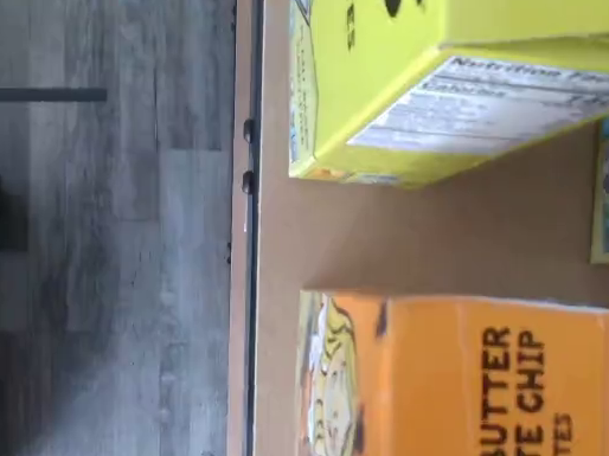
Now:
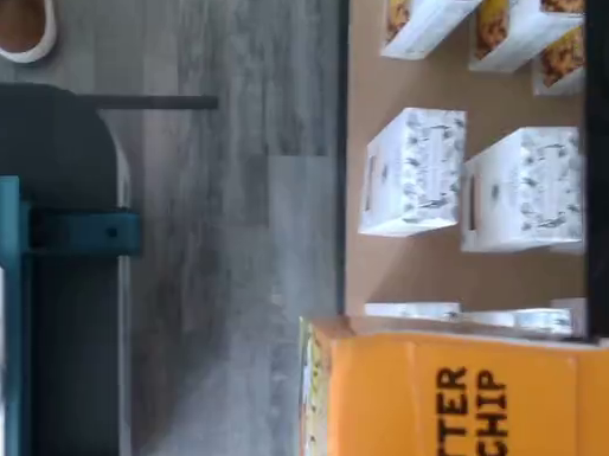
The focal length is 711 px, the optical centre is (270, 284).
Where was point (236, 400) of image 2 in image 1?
[124, 402]
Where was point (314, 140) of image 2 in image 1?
[208, 133]
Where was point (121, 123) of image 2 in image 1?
[5, 116]
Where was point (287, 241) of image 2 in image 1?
[178, 238]
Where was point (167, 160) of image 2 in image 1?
[53, 154]
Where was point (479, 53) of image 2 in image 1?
hidden
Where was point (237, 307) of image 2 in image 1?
[126, 306]
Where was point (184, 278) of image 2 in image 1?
[70, 277]
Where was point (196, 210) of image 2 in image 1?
[83, 206]
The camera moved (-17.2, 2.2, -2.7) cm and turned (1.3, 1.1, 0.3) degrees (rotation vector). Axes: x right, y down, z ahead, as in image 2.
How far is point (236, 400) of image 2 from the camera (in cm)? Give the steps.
Match in image 1: (124, 402)
Lens distortion: small
Without the rotation = (124, 402) rotated by (-1.3, -1.1, -0.3) degrees = (110, 420)
Parallax in x = 110 - 236 = -126 px
Pixels from centre = 110 - 270 = -160 px
Depth = (focal length · move right - pixels from centre · move ahead) / parallax = (711 · (-17.2) - (-160) · (-2.7)) / (-126) = (-12229.2 - 432) / (-126) = -12661.2 / (-126) = 100.5 cm
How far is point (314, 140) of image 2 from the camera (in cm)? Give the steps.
Match in image 1: (208, 133)
Lens distortion: small
Without the rotation = (208, 133) rotated by (-1.3, -1.1, -0.3) degrees = (194, 150)
Parallax in x = 194 - 314 = -120 px
Pixels from centre = 194 - 270 = -76 px
Depth = (focal length · move right - pixels from centre · move ahead) / parallax = (711 · (-17.2) - (-76) · (-2.7)) / (-120) = (-12229.2 - 205.2) / (-120) = -12434.4 / (-120) = 103.6 cm
